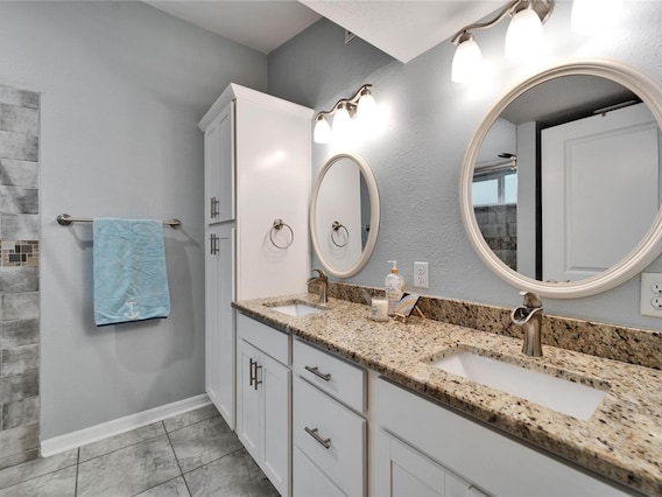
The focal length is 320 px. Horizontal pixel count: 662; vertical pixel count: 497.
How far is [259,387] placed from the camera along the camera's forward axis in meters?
1.57

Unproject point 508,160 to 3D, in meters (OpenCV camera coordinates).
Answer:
(0.68, -0.34, 1.20)

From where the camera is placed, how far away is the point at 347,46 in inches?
75.0

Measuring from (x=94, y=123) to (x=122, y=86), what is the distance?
0.31m

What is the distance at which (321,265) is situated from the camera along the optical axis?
2086 mm

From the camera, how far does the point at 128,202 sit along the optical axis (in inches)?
82.0

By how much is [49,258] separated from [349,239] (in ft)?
5.71

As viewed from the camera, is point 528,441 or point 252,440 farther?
point 252,440

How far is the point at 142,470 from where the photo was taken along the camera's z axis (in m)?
1.72

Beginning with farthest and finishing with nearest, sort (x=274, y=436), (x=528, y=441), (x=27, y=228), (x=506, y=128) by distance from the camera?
(x=27, y=228), (x=274, y=436), (x=506, y=128), (x=528, y=441)

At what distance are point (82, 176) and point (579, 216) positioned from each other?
8.28 ft

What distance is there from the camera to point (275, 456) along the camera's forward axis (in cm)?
143

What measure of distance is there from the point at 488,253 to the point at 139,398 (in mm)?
2315

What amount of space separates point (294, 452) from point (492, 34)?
1.86 metres

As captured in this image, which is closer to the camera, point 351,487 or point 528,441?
point 528,441

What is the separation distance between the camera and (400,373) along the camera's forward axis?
0.85 metres

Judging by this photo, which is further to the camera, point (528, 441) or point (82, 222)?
point (82, 222)

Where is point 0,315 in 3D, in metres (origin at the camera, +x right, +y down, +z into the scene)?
(-1.77, 0.36, 1.70)

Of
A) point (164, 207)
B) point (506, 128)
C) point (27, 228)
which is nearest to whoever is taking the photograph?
point (506, 128)

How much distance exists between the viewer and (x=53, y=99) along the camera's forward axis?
1.84 metres

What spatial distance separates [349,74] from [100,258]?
185 cm

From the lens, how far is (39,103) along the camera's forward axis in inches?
71.0

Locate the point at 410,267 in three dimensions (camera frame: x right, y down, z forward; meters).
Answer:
(0.39, 0.09, 1.55)
